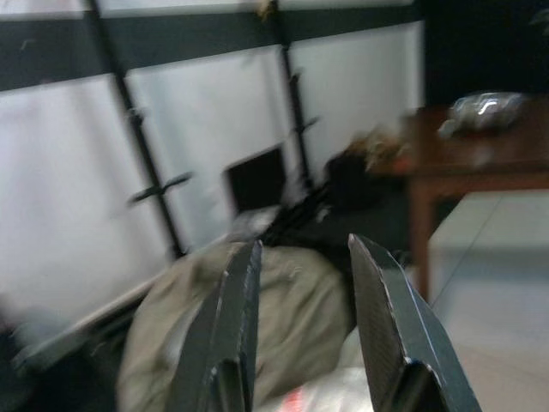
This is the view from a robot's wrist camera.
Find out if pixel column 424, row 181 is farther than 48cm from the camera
Yep
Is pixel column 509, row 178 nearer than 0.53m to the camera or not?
Nope
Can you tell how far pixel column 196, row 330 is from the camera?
7.5cm
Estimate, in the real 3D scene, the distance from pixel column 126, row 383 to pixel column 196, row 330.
84.3cm
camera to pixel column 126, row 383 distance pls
76.6cm
